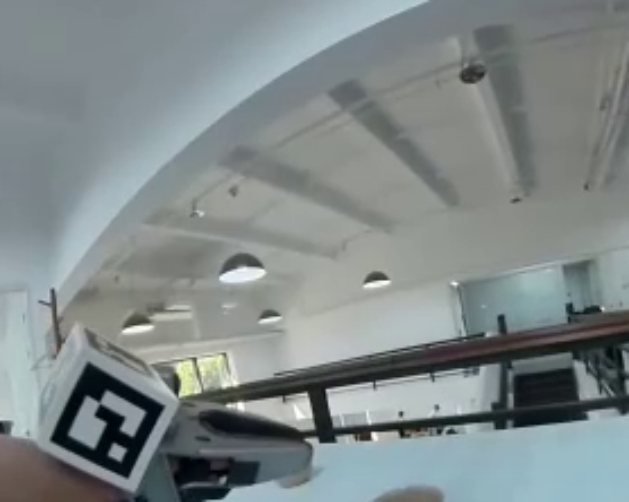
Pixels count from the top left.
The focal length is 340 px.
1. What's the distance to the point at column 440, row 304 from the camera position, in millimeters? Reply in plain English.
The point at column 440, row 304 sits 5607 millimeters from the camera.
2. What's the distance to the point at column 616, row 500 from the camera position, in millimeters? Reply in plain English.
The point at column 616, row 500 sits 243 millimeters from the camera.
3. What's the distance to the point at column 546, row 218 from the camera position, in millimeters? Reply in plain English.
The point at column 546, row 218 sits 5101 millimeters from the camera.
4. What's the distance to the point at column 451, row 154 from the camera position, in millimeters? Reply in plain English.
The point at column 451, row 154 sits 5103 millimeters from the camera.
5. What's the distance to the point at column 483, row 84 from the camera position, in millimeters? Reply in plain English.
The point at column 483, row 84 sits 3368 millimeters from the camera.
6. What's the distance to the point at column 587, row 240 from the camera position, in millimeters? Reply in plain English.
The point at column 587, row 240 sits 4623 millimeters from the camera.
